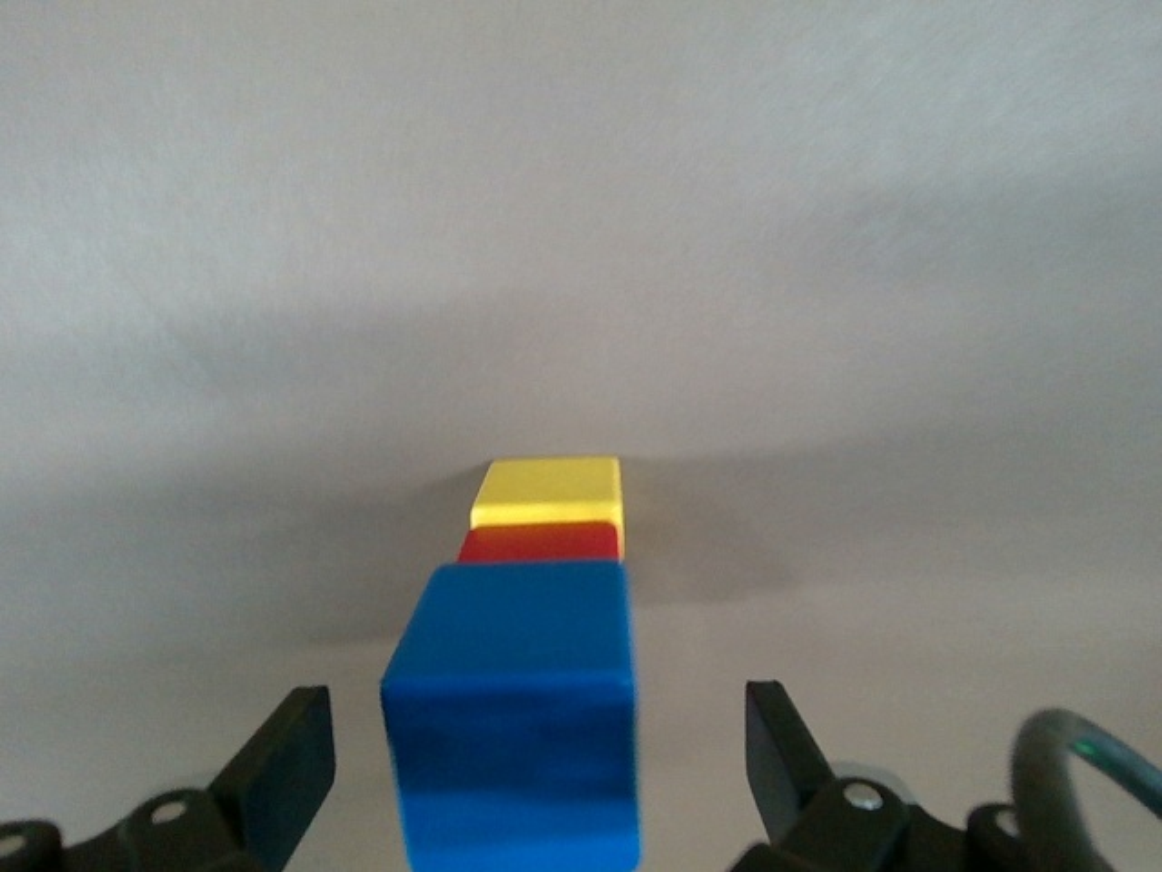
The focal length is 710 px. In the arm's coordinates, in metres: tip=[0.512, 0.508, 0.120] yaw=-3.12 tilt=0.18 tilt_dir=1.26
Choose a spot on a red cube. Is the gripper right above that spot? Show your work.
Red cube: pixel (540, 540)
Going straight down, the gripper lands at: (539, 694)
Error right in the image ≈ -0.006 m
Error up in the image ≈ 0.012 m
Image right, in the arm's axes = (cos(yaw), sin(yaw)) = (cos(-3.12), sin(-3.12)) = (-1.000, -0.022)
Image up, in the arm's axes = (-sin(yaw), cos(yaw)) = (0.022, -1.000)
Move = error right · image right + error up · image up = -0.006 · (-1.000, -0.022) + 0.012 · (0.022, -1.000) = (0.006, -0.012) m
Target = tip + move = (0.512, 0.508) + (0.006, -0.012) = (0.518, 0.496) m
Length of the move = √(0.006² + (-0.012)²) = 0.013 m
Lined up (within 0.02 m)? 0.013 < 0.02, so yes
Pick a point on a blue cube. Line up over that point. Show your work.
Blue cube: pixel (516, 725)
Going straight down, the gripper lands at: (539, 694)
Error right in the image ≈ -0.001 m
Error up in the image ≈ 0.012 m (measured in the arm's xy plane; from this camera angle, the point appears below the landing spot)
Image right, in the arm's axes = (cos(yaw), sin(yaw)) = (cos(-3.12), sin(-3.12)) = (-1.000, -0.022)
Image up, in the arm's axes = (-sin(yaw), cos(yaw)) = (0.022, -1.000)
Move = error right · image right + error up · image up = -0.001 · (-1.000, -0.022) + 0.012 · (0.022, -1.000) = (0.001, -0.012) m
Target = tip + move = (0.512, 0.508) + (0.001, -0.012) = (0.513, 0.496) m
Length of the move = √(0.001² + (-0.012)²) = 0.012 m
Lined up to begin with (within 0.02 m)? 0.012 < 0.02, so yes
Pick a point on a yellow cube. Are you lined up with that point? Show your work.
Yellow cube: pixel (547, 487)
Going straight down, the gripper lands at: (539, 694)
Error right in the image ≈ -0.007 m
Error up in the image ≈ 0.018 m
Image right, in the arm's axes = (cos(yaw), sin(yaw)) = (cos(-3.12), sin(-3.12)) = (-1.000, -0.022)
Image up, in the arm's axes = (-sin(yaw), cos(yaw)) = (0.022, -1.000)
Move = error right · image right + error up · image up = -0.007 · (-1.000, -0.022) + 0.018 · (0.022, -1.000) = (0.007, -0.018) m
Target = tip + move = (0.512, 0.508) + (0.007, -0.018) = (0.519, 0.490) m
Length of the move = √(0.007² + (-0.018)²) = 0.019 m
Lined up (within 0.02 m)? 0.019 < 0.02, so yes
